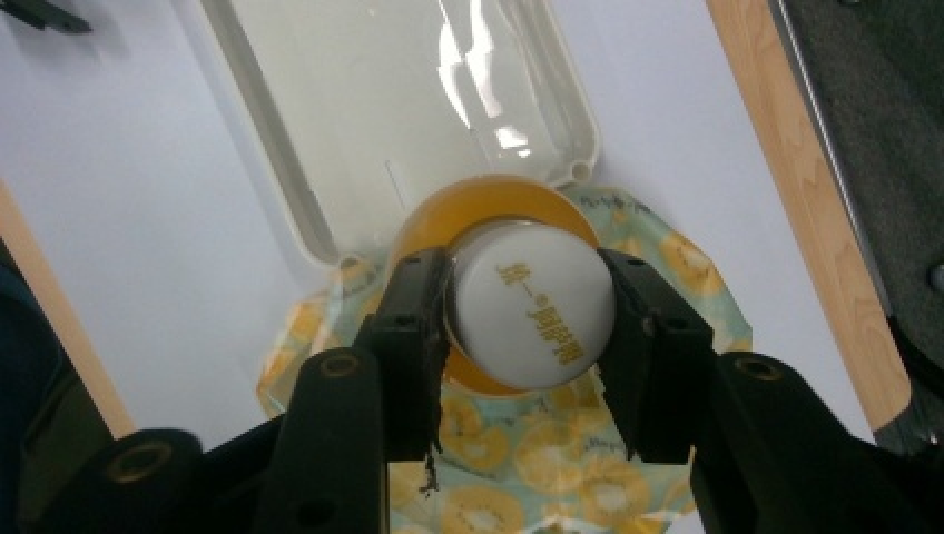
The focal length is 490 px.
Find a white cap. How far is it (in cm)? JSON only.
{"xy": [533, 301], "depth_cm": 9.2}
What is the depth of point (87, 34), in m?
0.297
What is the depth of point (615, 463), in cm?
28.3
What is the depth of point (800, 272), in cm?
39.6
